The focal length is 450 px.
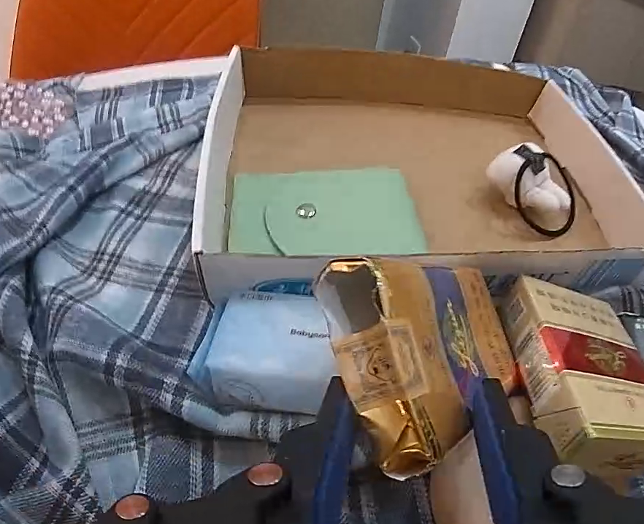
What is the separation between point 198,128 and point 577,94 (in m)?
0.351

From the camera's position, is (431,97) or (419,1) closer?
(431,97)

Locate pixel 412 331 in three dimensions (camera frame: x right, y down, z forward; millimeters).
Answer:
(23, 18, 111)

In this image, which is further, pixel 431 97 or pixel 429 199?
pixel 431 97

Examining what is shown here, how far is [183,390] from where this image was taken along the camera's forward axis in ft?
0.491

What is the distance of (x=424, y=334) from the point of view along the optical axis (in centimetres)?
11.4

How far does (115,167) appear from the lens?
245mm

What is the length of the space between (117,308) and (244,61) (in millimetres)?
181

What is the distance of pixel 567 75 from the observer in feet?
1.274

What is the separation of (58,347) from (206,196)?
3.37 inches

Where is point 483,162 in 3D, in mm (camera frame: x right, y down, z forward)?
(103, -66, 275)

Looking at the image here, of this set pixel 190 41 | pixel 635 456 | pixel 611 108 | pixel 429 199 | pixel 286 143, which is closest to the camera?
pixel 635 456

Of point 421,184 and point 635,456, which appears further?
point 421,184

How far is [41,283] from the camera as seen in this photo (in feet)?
0.579

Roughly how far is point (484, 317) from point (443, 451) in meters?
0.065

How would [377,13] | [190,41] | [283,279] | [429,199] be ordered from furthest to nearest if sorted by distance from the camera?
[377,13] > [190,41] > [429,199] > [283,279]

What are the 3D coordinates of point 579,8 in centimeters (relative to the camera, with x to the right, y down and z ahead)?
(73.0, -78.4, 102.9)

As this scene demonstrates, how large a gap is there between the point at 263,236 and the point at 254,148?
7.4 cm

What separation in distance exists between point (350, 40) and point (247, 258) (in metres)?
0.982

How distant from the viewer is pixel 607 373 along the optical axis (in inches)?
5.30

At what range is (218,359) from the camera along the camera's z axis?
5.72 inches

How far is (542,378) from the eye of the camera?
13.9cm

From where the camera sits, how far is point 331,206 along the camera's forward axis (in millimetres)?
226
